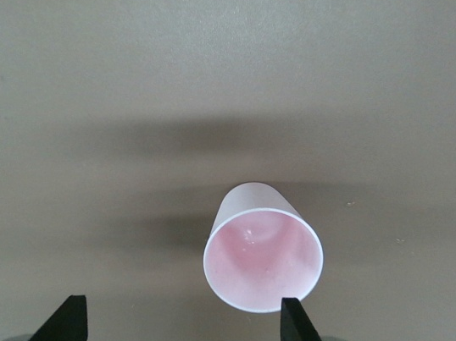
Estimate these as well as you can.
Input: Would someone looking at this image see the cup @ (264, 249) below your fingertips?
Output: No.
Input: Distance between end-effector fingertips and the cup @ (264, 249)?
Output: It measures 124 millimeters.
